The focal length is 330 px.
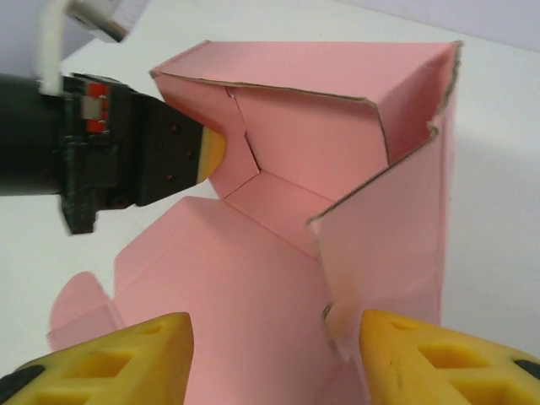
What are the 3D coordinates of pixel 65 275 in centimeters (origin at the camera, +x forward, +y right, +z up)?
(31.6, -19.9, -7.1)

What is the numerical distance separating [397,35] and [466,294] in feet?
1.162

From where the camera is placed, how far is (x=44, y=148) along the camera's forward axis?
13.6 centimetres

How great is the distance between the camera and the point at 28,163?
13.4 centimetres

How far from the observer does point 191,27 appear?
20.25 inches

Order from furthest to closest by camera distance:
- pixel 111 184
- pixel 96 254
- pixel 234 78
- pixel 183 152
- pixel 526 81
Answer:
1. pixel 526 81
2. pixel 96 254
3. pixel 183 152
4. pixel 111 184
5. pixel 234 78

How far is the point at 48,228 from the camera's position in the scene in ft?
1.139

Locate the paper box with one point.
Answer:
(253, 287)

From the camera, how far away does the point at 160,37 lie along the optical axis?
510 mm

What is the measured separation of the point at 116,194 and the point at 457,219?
0.938 ft

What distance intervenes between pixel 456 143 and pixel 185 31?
42.2cm

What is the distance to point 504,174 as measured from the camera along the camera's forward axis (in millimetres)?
320

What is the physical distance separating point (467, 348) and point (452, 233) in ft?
0.843

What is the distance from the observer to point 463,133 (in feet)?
1.150

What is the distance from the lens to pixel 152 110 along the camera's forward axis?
15.4 centimetres

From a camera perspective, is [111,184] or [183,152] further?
[183,152]

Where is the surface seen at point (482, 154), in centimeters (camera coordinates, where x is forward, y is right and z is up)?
(33.4, 21.5, 4.8)

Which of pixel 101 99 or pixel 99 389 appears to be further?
pixel 101 99
